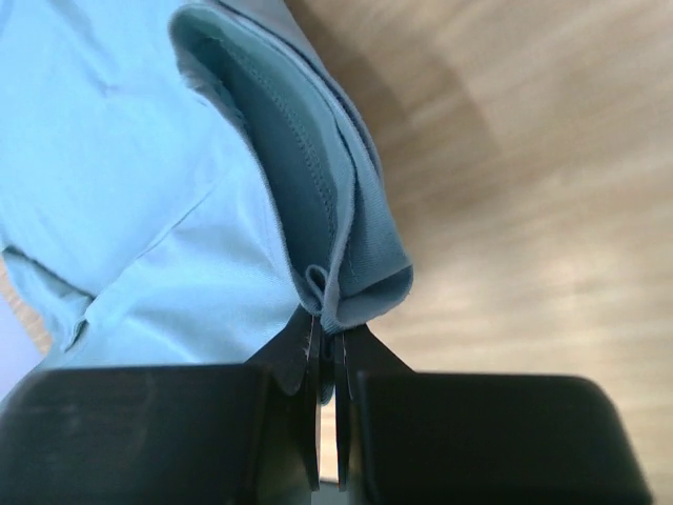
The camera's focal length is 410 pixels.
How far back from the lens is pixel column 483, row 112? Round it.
It's roughly 6 inches from the lens.
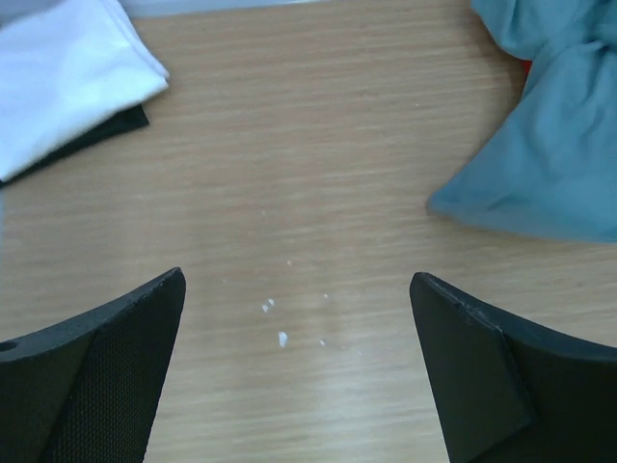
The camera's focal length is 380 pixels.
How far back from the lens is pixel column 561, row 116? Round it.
It's roughly 16 inches from the lens.
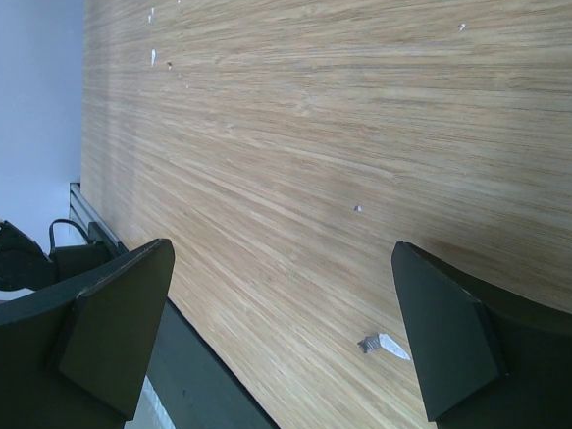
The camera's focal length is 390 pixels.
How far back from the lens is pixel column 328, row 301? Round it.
It's roughly 8 inches from the lens.
